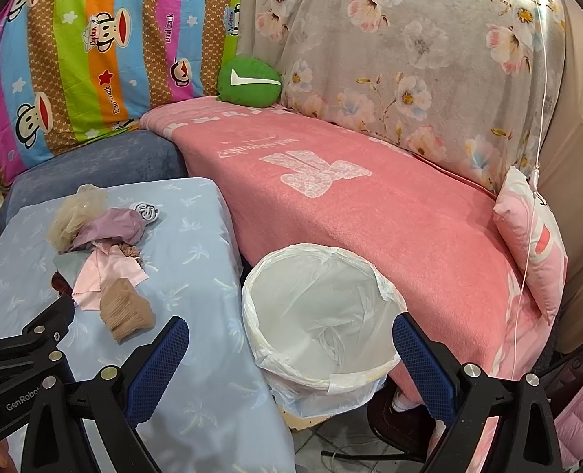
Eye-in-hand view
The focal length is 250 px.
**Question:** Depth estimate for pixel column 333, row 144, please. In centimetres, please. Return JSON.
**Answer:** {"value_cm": 81.9}

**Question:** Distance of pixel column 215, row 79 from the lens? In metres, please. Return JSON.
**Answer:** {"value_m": 1.144}

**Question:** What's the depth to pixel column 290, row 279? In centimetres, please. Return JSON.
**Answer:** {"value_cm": 45.0}

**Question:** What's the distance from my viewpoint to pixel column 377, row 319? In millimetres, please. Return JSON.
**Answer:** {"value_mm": 403}

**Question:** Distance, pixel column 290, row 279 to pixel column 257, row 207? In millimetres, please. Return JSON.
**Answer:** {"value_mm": 203}

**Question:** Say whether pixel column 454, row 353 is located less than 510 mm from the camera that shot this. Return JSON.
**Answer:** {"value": true}

